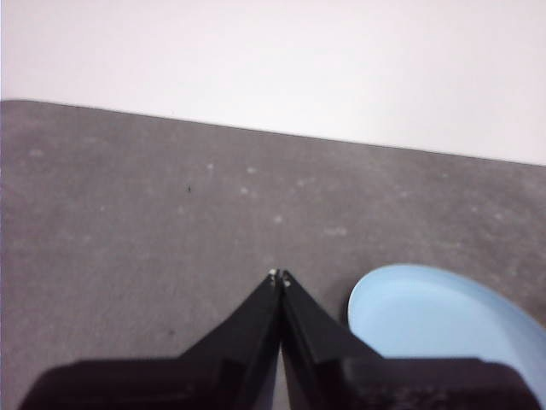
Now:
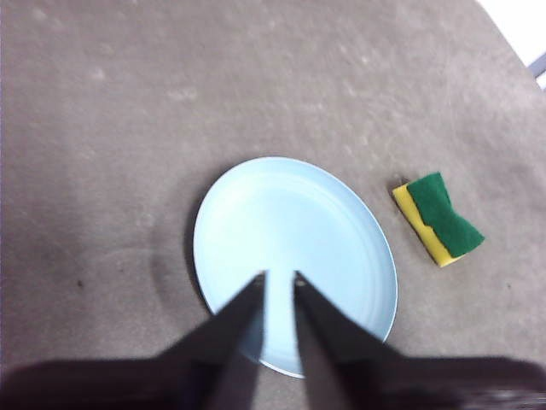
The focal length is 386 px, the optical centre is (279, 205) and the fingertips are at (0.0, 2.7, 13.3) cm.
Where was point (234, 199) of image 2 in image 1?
[380, 296]
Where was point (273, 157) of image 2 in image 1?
[414, 265]
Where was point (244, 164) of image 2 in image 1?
[387, 267]
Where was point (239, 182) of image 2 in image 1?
[384, 284]
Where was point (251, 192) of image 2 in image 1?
[396, 294]
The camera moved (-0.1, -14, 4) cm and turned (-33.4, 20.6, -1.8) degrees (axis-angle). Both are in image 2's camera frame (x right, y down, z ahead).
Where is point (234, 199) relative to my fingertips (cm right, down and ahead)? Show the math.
Same point in image 1: (380, 296)
Lens distortion: small
With the camera's turn undone = (380, 296) rotated by (33.4, -20.6, 1.8) degrees = (237, 62)
Parallax in y = 62 − 199 = -137 px
Pixels from centre = 62 − 205 = -143 px
Depth = (focal length × move down − pixels from centre × move ahead) ÷ parallax = (386 × (-14) − (-143) × 4) ÷ (-137) = (-5404 − (-572)) ÷ (-137) = -4832 ÷ (-137) = 35.3 cm
Right of the camera = (x − centre x) × depth ÷ focal length = (234 − 279) × 35.3 ÷ 386 = -4.1 cm
Down from the camera = (y − centre y) × depth ÷ focal length = (199 − 205) × 35.3 ÷ 386 = -0.5 cm
Offset = (right, down, depth) − fingertips = (-4.1, -0.5, 35.3) − (0.0, 2.7, 13.3) = (-4.1, -3.2, 22.0) cm
Would closing now pinch that exact spot? no
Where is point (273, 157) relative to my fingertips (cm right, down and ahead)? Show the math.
Same point in image 1: (414, 265)
Lens distortion: small
With the camera's turn undone = (414, 265) rotated by (33.4, -20.6, 1.8) degrees = (273, 32)
Parallax in y = 32 − 157 = -125 px
Pixels from centre = 32 − 205 = -173 px
Depth = (focal length × move down − pixels from centre × move ahead) ÷ parallax = (386 × (-14) − (-173) × 4) ÷ (-125) = (-5404 − (-692)) ÷ (-125) = -4712 ÷ (-125) = 37.7 cm
Right of the camera = (x − centre x) × depth ÷ focal length = (273 − 279) × 37.7 ÷ 386 = -0.6 cm
Down from the camera = (y − centre y) × depth ÷ focal length = (157 − 205) × 37.7 ÷ 386 = -4.7 cm
Offset = (right, down, depth) − fingertips = (-0.6, -4.7, 37.7) − (0.0, 2.7, 13.3) = (-0.6, -7.4, 24.4) cm
Would closing now pinch that exact spot? no
